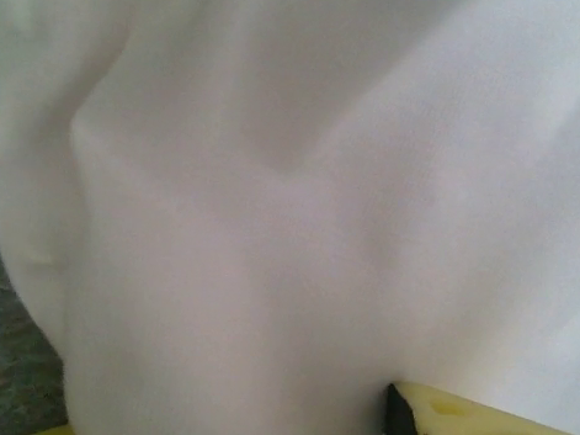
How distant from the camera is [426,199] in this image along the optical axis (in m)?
0.103

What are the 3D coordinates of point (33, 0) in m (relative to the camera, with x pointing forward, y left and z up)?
(0.066, 0.035, 0.030)

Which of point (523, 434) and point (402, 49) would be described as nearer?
point (523, 434)

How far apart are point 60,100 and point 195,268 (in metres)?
0.034

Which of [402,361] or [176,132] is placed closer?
[176,132]

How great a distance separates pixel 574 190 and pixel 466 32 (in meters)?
0.055

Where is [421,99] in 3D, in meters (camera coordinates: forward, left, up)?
(0.098, -0.026, 0.024)

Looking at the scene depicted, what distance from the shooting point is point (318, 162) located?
9.1 centimetres

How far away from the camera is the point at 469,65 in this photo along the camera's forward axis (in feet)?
0.334

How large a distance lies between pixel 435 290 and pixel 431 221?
16 millimetres

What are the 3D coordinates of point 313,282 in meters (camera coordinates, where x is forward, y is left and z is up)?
(0.095, -0.005, -0.013)

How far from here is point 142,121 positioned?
75 mm

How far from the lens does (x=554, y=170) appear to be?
0.400 feet

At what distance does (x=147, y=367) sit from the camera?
7.7cm

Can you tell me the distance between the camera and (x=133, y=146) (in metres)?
0.075

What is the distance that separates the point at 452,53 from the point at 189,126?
56mm

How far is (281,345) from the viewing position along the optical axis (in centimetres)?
9.5

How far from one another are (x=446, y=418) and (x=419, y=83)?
0.203 ft

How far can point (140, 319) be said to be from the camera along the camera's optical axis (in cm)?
7.7

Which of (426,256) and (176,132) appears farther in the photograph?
(426,256)
